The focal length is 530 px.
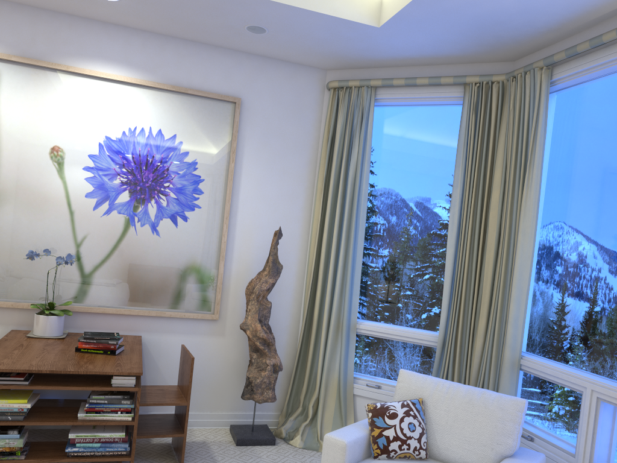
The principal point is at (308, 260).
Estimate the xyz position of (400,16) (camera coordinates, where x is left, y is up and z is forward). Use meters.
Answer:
(-0.47, 1.25, 2.73)

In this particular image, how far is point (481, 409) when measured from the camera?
2426 millimetres

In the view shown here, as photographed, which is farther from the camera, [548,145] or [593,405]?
[548,145]

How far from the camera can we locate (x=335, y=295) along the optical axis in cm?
353

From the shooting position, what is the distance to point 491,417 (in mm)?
2393

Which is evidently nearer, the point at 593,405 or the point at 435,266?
the point at 593,405

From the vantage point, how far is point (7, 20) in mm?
3081

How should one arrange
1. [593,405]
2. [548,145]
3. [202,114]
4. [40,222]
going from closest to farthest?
[593,405]
[548,145]
[40,222]
[202,114]

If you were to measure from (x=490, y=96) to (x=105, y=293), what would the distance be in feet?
8.60

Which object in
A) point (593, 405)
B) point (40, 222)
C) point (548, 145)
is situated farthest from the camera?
point (40, 222)

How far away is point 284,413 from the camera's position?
3658 millimetres

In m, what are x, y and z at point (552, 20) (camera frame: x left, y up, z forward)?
(-1.19, 1.16, 2.60)

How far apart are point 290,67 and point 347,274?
1447mm

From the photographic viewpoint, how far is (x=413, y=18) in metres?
2.74

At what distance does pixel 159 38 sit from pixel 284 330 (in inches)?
80.9

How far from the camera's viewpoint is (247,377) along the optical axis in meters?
3.39

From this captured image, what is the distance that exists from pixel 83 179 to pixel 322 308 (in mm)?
1717

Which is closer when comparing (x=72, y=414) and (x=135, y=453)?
(x=72, y=414)

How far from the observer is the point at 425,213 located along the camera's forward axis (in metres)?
3.45

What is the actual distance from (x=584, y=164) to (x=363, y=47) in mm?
1419

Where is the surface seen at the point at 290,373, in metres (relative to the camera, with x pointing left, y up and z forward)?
(0.12, -0.79, 3.73)

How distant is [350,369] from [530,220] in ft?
4.83

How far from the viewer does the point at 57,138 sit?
3.19m
